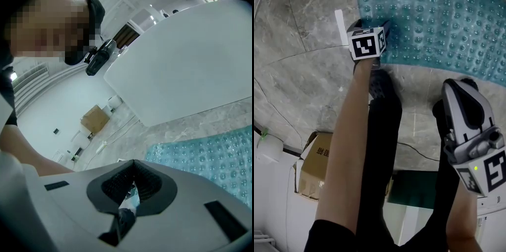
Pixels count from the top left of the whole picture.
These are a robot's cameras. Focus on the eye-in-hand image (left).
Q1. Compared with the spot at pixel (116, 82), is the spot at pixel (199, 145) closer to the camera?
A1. yes

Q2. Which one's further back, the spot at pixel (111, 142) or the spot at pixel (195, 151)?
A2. the spot at pixel (111, 142)

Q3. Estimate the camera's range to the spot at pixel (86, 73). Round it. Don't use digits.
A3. three hundred three centimetres

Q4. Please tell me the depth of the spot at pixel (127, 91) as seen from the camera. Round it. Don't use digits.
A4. fifty-one centimetres

